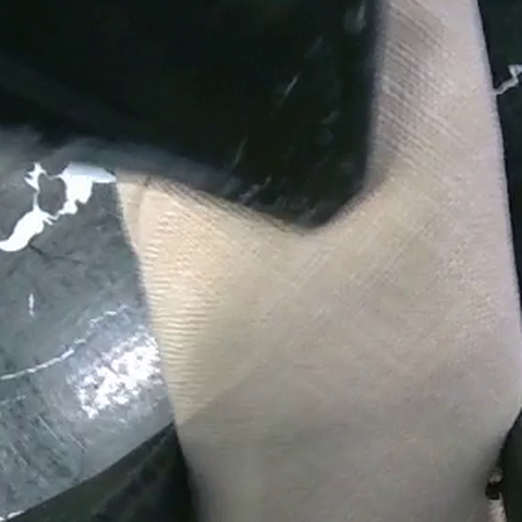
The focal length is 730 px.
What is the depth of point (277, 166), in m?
0.087
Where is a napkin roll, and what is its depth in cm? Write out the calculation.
Pixel: (353, 441)
Edges: (163, 366), (520, 324)
Size in the image = √((520 - 163)² + (366 - 324)²) = 359 px
Real size ≈ 6.2 cm
Distance = focal length · real size / size in the image = 730 · 6.2 / 359 = 12.6 cm
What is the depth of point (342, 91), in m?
0.082
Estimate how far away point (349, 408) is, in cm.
11.7
